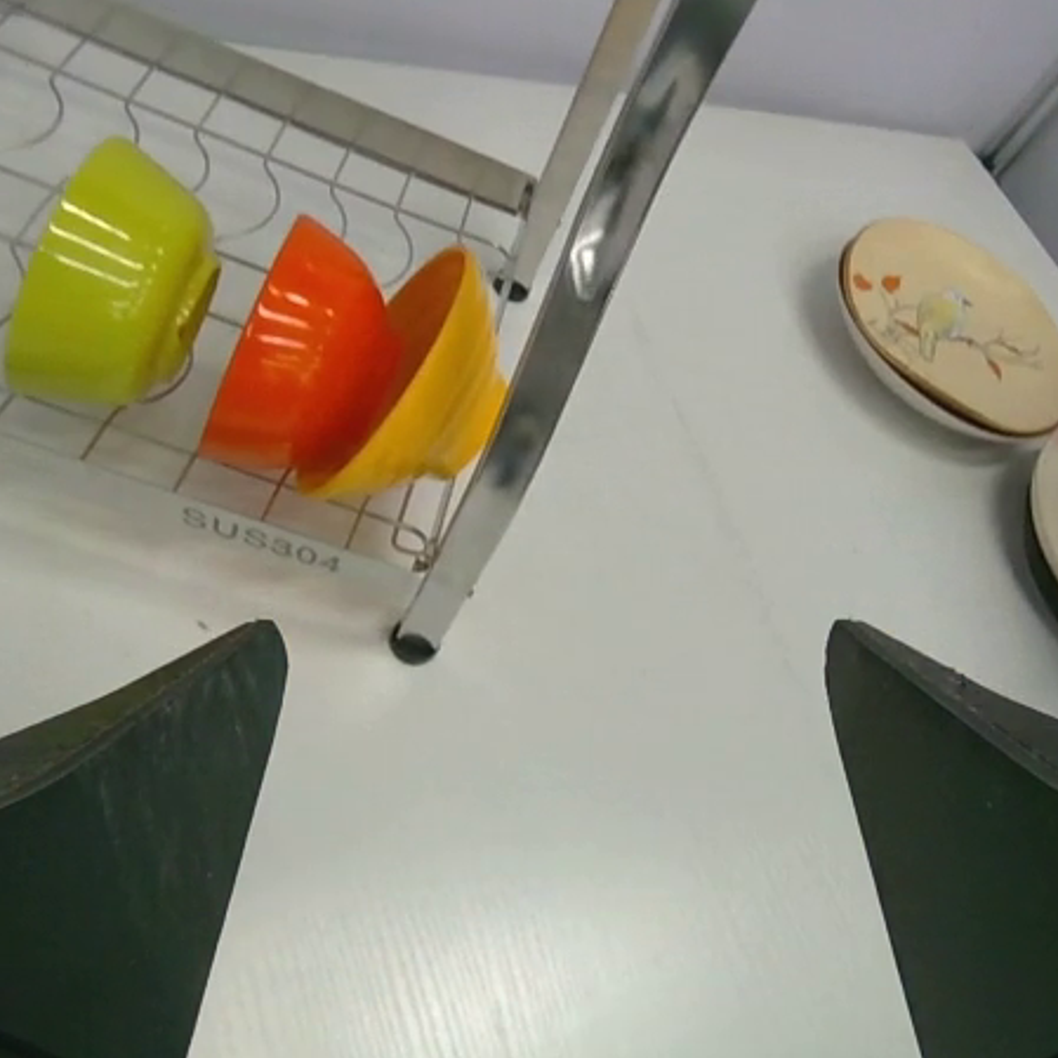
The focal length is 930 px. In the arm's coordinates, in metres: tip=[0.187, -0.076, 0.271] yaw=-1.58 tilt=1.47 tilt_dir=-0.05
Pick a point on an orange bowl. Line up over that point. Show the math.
Orange bowl: pixel (307, 385)
Spot straight below the gripper: (330, 926)
Gap right in the image ≈ -0.047 m
Gap up in the image ≈ 0.173 m
Image right, in the arm's axes = (cos(yaw), sin(yaw)) = (cos(-1.58), sin(-1.58)) = (-0.009, -1.000)
Image up, in the arm's axes = (-sin(yaw), cos(yaw)) = (1.000, -0.009)
Move = gap right × image right + gap up × image up = -0.047 × (-0.009, -1.000) + 0.173 × (1.000, -0.009) = (0.173, 0.045) m
New position = tip + move = (0.187, -0.076) + (0.173, 0.045) = (0.360, -0.031) m
Length of the move = √(0.173² + 0.045²) = 0.179 m
Lined up to begin with (within 0.02 m)? 0.179 ≥ 0.02, so no
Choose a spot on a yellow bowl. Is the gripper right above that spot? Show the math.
Yellow bowl: pixel (114, 302)
Spot straight below the gripper: (330, 926)
Gap right in the image ≈ -0.119 m
Gap up in the image ≈ 0.185 m
Image right, in the arm's axes = (cos(yaw), sin(yaw)) = (cos(-1.58), sin(-1.58)) = (-0.009, -1.000)
Image up, in the arm's axes = (-sin(yaw), cos(yaw)) = (1.000, -0.009)
Move = gap right × image right + gap up × image up = -0.119 × (-0.009, -1.000) + 0.185 × (1.000, -0.009) = (0.186, 0.117) m
New position = tip + move = (0.187, -0.076) + (0.186, 0.117) = (0.373, 0.041) m
Length of the move = √(0.186² + 0.117²) = 0.220 m
Lined up (within 0.02 m)? 0.220 ≥ 0.02, so no
